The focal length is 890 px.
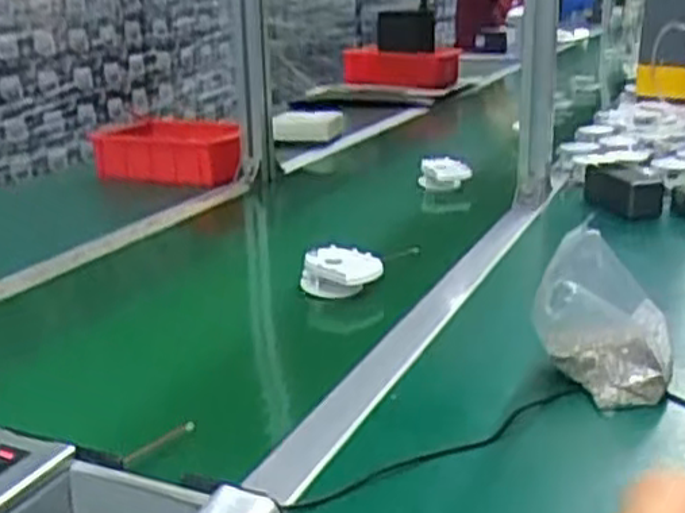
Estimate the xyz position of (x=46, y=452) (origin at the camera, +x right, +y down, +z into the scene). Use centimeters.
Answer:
(-10.8, 7.2, 33.0)

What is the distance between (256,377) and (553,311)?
0.791 metres

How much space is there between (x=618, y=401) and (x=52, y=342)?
75.0 cm

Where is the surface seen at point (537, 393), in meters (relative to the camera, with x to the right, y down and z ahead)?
(0.156, 0.110, 0.706)

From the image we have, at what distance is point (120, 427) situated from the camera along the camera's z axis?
4.281 ft

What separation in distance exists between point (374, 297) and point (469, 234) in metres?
0.679

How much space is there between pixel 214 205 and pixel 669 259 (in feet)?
2.289

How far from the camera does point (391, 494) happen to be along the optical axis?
22.36 inches

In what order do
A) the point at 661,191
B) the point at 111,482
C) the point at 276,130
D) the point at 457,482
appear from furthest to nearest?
the point at 276,130 → the point at 661,191 → the point at 457,482 → the point at 111,482

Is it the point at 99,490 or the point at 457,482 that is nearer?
the point at 99,490

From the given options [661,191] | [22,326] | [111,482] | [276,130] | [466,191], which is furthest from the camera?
[276,130]

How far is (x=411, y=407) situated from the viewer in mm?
684

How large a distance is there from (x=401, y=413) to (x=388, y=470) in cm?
9.0

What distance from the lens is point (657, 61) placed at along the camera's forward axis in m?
2.599

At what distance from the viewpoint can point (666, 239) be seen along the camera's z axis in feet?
3.823

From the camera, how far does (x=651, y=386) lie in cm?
67.8

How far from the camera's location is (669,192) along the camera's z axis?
1.281m

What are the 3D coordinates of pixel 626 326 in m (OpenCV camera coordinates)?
(0.226, 0.055, 0.699)

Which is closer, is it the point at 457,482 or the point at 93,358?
the point at 457,482

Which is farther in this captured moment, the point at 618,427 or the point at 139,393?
the point at 139,393

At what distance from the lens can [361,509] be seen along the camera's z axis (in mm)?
552

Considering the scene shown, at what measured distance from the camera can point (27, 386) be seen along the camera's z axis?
1.179 metres

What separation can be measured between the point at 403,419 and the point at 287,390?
2.507 ft
